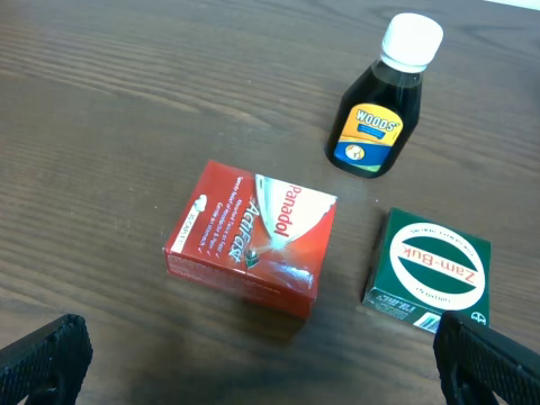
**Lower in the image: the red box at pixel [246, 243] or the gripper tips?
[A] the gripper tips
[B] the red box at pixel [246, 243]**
[A] the gripper tips

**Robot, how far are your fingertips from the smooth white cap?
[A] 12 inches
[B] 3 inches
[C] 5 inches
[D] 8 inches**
[D] 8 inches

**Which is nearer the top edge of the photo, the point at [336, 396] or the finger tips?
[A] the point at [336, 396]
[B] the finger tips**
[B] the finger tips

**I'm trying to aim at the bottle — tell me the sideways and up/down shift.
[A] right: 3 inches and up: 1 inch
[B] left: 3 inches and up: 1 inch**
[A] right: 3 inches and up: 1 inch

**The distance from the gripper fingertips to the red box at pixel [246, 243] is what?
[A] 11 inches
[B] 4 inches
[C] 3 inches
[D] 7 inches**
[B] 4 inches

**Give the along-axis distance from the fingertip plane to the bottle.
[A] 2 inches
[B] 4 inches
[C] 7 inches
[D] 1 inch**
[C] 7 inches

